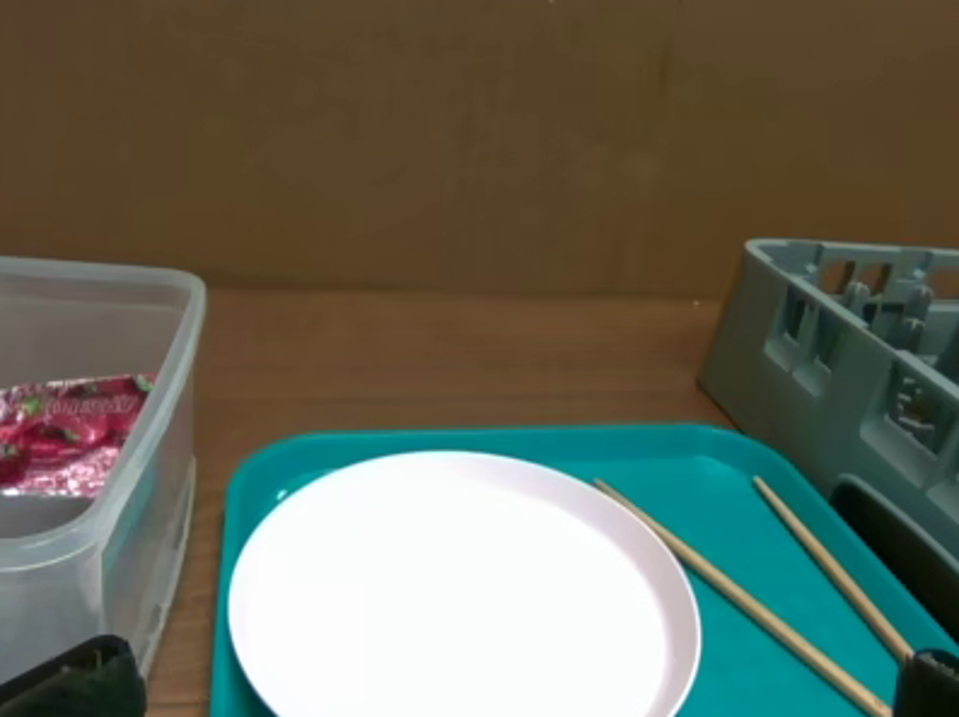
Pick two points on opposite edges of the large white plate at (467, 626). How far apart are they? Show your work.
Actual size ≈ 18.4 cm
Edges: (230, 627), (699, 627)
Apparent size = 699 - 230 = 469 px
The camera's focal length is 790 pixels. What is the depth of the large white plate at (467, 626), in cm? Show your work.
Distance = focal length * actual size / apparent size = 790 * 18.4 / 469 = 31.0 cm
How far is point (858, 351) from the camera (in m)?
0.419
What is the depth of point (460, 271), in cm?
63.2
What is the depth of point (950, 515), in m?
0.362
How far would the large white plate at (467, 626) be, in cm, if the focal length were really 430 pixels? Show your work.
Distance = focal length * actual size / apparent size = 430 * 18.4 / 469 = 16.9 cm
